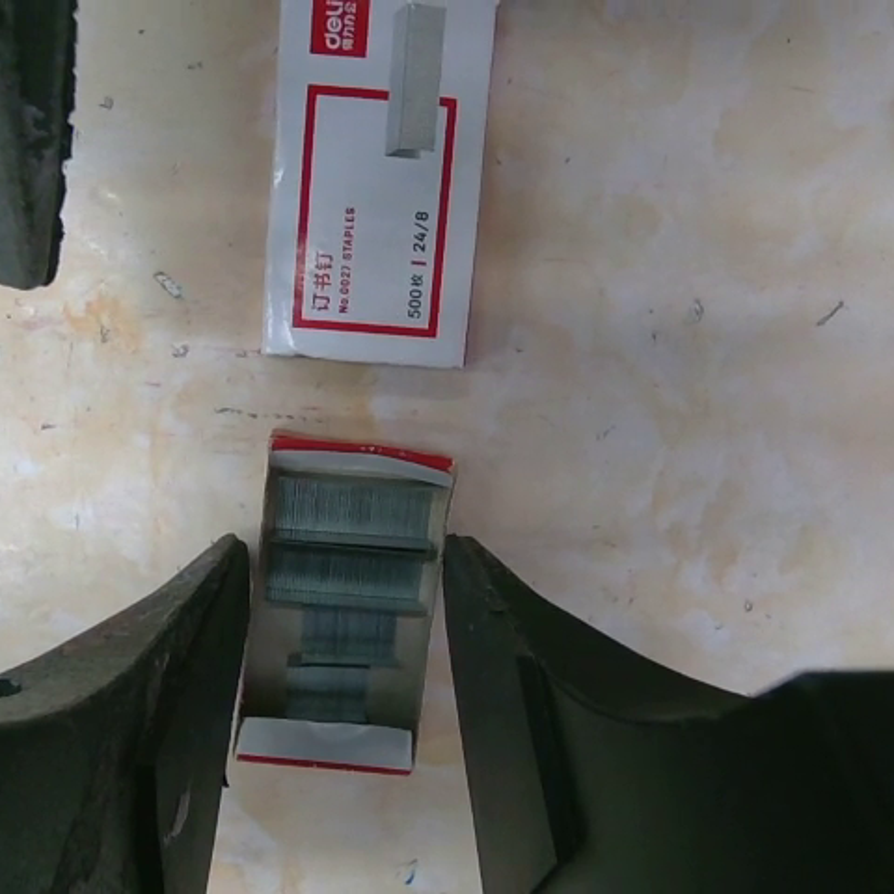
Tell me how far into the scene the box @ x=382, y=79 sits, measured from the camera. Depth: 13.8 centimetres.
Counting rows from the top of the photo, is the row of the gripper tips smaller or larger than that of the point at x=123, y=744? The row number is smaller for the gripper tips.
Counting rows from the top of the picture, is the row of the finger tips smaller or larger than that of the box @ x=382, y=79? The row number is larger for the finger tips.
